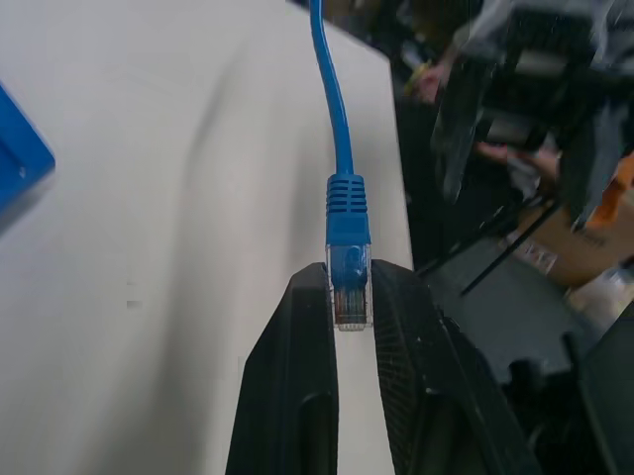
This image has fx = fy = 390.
between the point at (228, 161) and the point at (185, 340) which is further from camera
My answer is the point at (228, 161).
What depth would a depth sensor at the camera report for the point at (214, 376)?
174 millimeters, roughly.
Along the camera's depth axis, how much farther is the point at (17, 253) than the point at (319, 343)?
The point at (17, 253) sits 92 millimeters further back.
the depth at the point at (208, 199)?
Estimated at 237 millimeters.
How far is the point at (300, 311) from me, looking through this camera?
About 75 millimeters.
Estimate how far the point at (214, 376) lies from the point at (228, 161) in the physical scene.
Close to 149 millimeters.
